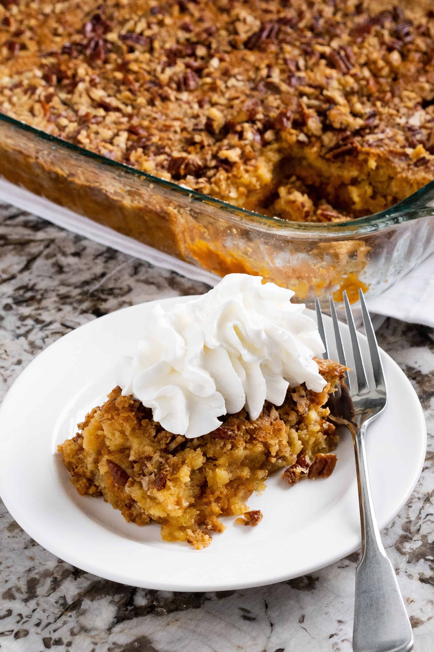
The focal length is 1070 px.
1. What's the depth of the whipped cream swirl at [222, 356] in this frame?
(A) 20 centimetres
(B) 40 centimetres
B
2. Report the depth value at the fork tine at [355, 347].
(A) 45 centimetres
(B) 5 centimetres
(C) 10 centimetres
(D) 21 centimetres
A
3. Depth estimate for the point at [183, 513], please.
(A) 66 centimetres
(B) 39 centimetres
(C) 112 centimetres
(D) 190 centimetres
B
